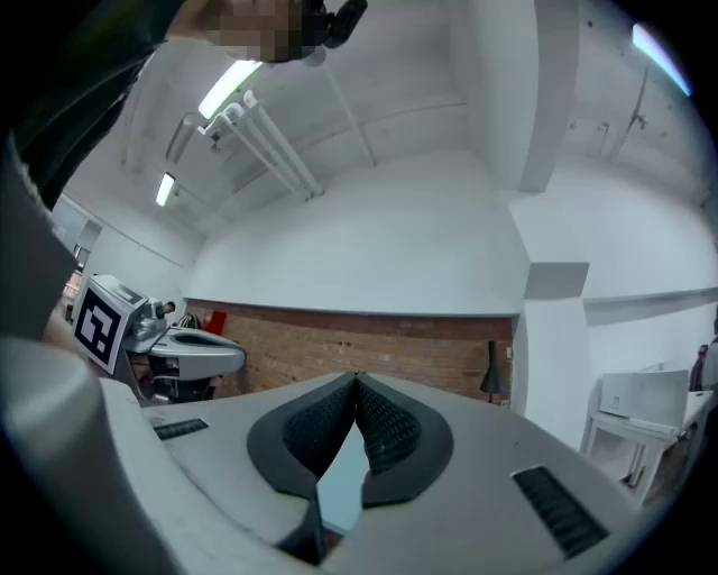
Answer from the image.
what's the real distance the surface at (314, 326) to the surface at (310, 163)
1.99 meters.
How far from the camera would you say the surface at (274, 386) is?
1.32 meters.
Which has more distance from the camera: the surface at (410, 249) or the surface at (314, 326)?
The surface at (314, 326).
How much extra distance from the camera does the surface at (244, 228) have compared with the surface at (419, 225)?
1.39 meters.
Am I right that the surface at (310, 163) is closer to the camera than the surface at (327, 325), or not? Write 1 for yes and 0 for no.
0
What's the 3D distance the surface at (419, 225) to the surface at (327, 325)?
1.07 meters.
